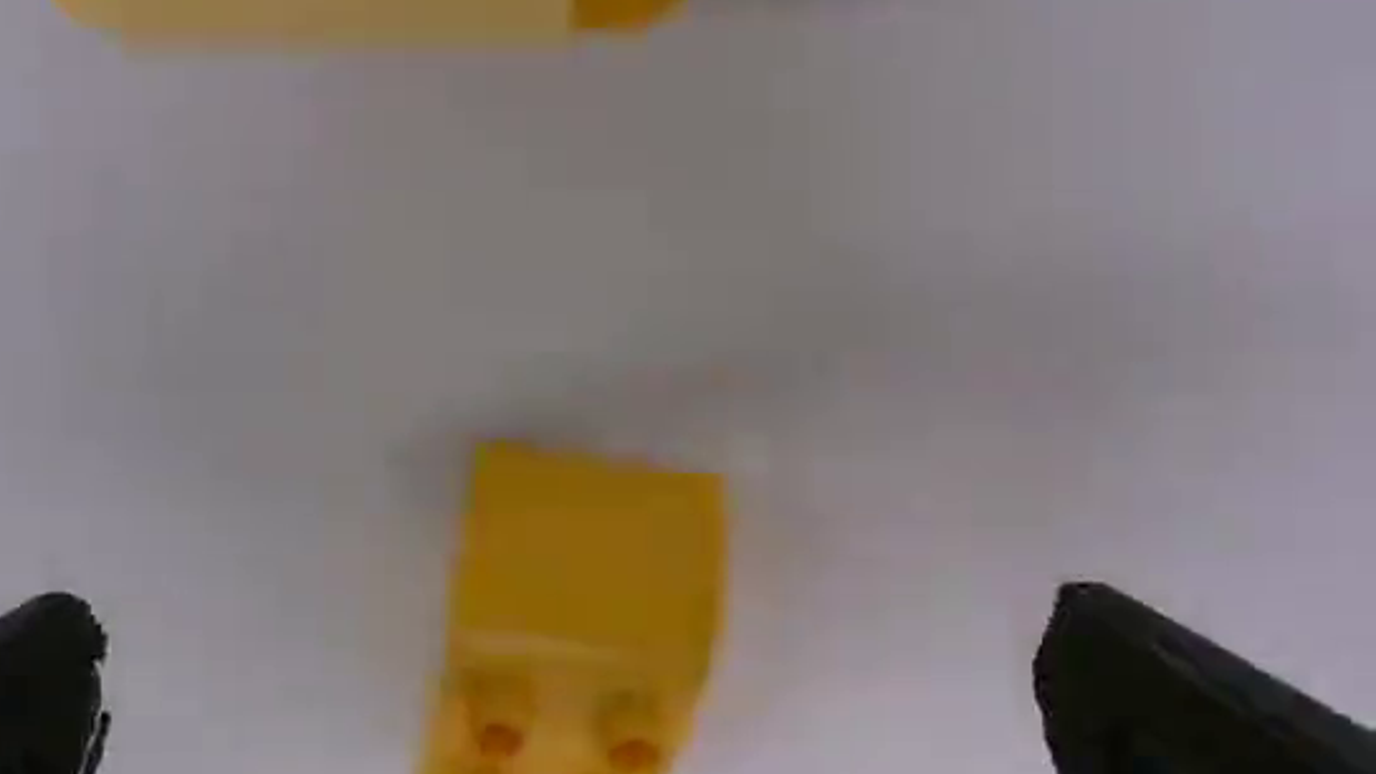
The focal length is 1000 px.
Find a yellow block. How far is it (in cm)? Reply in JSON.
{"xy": [580, 610], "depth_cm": 11.0}
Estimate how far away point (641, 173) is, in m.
0.102
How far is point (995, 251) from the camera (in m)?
0.106
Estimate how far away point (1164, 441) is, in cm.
11.9
